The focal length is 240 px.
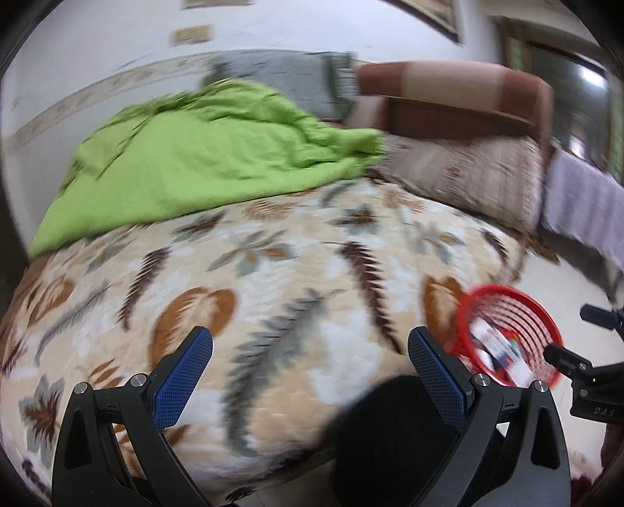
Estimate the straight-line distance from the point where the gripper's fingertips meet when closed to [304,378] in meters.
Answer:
0.133

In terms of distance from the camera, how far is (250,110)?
733mm

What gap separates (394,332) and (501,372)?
7.79 inches

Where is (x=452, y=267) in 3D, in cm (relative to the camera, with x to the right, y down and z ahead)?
(25.3, 1.3, 37.5)

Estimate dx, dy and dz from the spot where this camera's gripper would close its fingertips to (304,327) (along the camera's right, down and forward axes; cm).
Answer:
(-0.8, 4.6, 14.7)

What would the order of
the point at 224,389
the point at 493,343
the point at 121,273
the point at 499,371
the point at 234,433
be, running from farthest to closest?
the point at 121,273, the point at 493,343, the point at 499,371, the point at 224,389, the point at 234,433

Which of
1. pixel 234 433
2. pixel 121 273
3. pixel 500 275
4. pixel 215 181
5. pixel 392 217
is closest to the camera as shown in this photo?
pixel 234 433

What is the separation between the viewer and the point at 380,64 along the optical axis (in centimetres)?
86.3

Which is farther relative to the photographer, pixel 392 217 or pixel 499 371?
pixel 392 217

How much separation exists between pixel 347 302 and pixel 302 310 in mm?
61

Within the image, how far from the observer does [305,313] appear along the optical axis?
29.6 centimetres

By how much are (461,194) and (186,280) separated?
2.296ft

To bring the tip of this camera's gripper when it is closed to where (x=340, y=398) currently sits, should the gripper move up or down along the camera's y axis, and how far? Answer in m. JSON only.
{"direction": "down", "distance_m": 0.111}

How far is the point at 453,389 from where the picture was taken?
63 mm

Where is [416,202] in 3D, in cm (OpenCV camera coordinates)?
(30.3, -16.6, 62.9)

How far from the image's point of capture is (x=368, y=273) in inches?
14.22

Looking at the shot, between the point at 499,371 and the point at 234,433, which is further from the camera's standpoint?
the point at 499,371

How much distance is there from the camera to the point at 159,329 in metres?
0.260

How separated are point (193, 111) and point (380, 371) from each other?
1011 millimetres

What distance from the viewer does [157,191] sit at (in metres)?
0.543

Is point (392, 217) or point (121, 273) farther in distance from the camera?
point (392, 217)

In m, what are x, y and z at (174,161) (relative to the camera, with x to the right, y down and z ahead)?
(-0.408, -0.294, 0.590)

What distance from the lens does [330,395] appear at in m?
0.222

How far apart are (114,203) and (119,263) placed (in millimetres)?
259

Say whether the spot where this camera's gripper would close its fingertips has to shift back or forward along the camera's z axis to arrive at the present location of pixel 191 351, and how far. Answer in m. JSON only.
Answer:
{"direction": "back", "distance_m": 0.043}

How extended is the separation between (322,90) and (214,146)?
1.942 ft

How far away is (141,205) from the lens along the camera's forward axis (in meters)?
0.522
